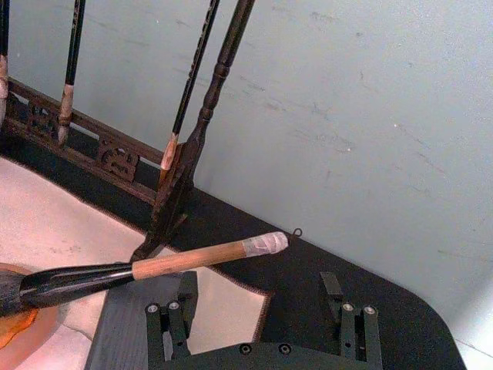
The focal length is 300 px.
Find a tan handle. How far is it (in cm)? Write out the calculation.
Location: (273, 242)
Edge pixels: (132, 270), (287, 240)
Apparent size = √((287 - 132)² + (270 - 240)²) = 158 px
True size ≈ 11.5 cm
Depth = focal length × true size / apparent size = 300 × 11.5 / 158 = 21.8 cm
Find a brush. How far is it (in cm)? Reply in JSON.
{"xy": [48, 288], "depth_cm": 20.7}
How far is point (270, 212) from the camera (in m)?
0.479
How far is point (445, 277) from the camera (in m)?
0.437
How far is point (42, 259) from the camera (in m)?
0.276
